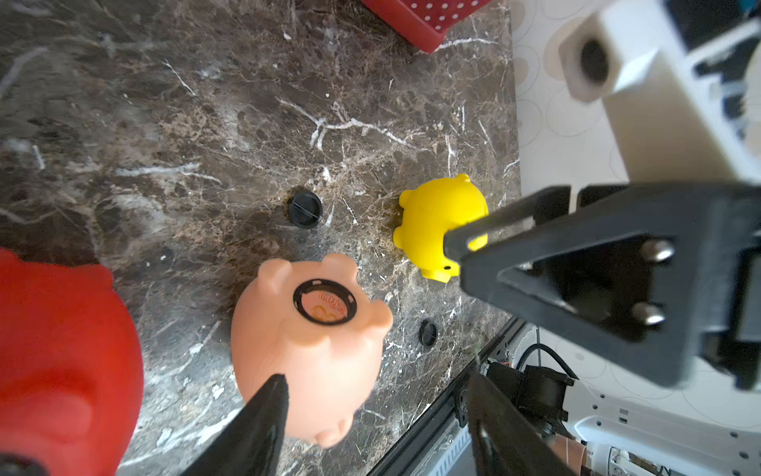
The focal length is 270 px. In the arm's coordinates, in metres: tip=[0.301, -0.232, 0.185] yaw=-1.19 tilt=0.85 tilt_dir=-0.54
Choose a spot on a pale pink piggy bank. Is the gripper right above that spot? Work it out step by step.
Pale pink piggy bank: pixel (310, 329)
Where the gripper would land: (290, 334)
Offset right in the image: about 0.012 m
Offset up in the image: about 0.001 m
Image right, in the arm's axes = (cos(yaw), sin(yaw)) = (cos(-1.19), sin(-1.19)) = (0.372, -0.928)
Image up, in the arm's axes = (-sin(yaw), cos(yaw)) = (0.928, 0.372)
Move = offset right * image right + offset up * image up = 0.012 * (0.372, -0.928) + 0.001 * (0.928, 0.372) = (0.005, -0.011) m
Target = tip + move = (0.301, -0.232) + (0.005, -0.011) = (0.306, -0.243) m
Distance to move = sqrt(0.005^2 + (-0.011)^2) = 0.012 m
Lined up (within 0.02 m)? 0.012 < 0.02, so yes
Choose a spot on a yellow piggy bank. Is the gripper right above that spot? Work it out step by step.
Yellow piggy bank: pixel (445, 204)
Where the gripper would land: (290, 334)
Offset right in the image: about 0.189 m
Offset up in the image: about 0.086 m
Image right, in the arm's axes = (cos(yaw), sin(yaw)) = (cos(-1.19), sin(-1.19)) = (0.372, -0.928)
Image up, in the arm's axes = (-sin(yaw), cos(yaw)) = (0.928, 0.372)
Move = offset right * image right + offset up * image up = 0.189 * (0.372, -0.928) + 0.086 * (0.928, 0.372) = (0.150, -0.143) m
Target = tip + move = (0.301, -0.232) + (0.150, -0.143) = (0.451, -0.375) m
Distance to move = sqrt(0.150^2 + (-0.143)^2) = 0.207 m
Lined up (within 0.02 m)? 0.207 >= 0.02, so no
